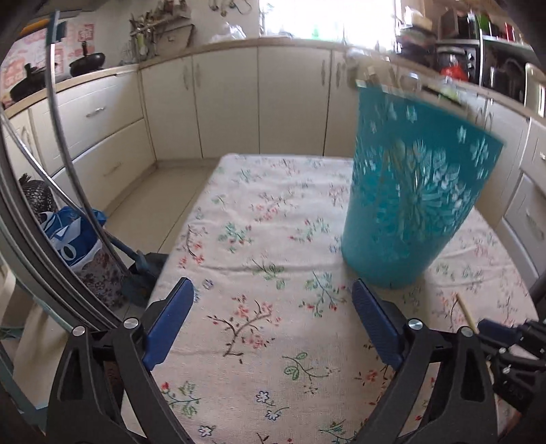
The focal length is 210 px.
In three-dimensional space, how far apart are the spot at pixel column 254, row 156 and the spot at pixel column 173, row 196? [inches]
approx. 34.6 in
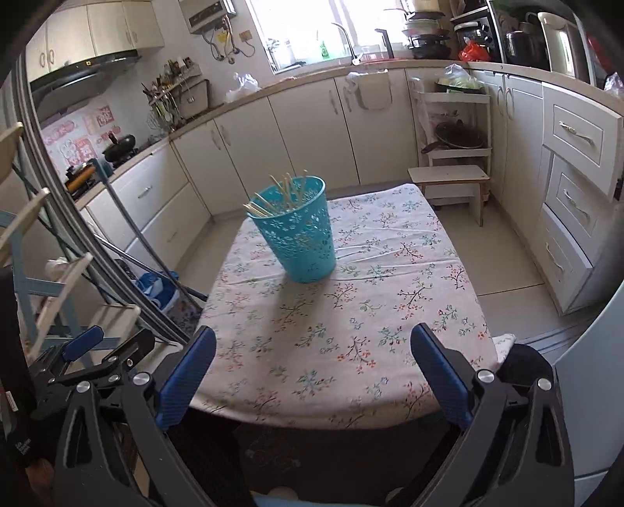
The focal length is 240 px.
In three-dimensional space, how far apart are the spot at pixel column 122, row 207 and the spot at pixel column 214, row 402? [inches]
approx. 24.5 in
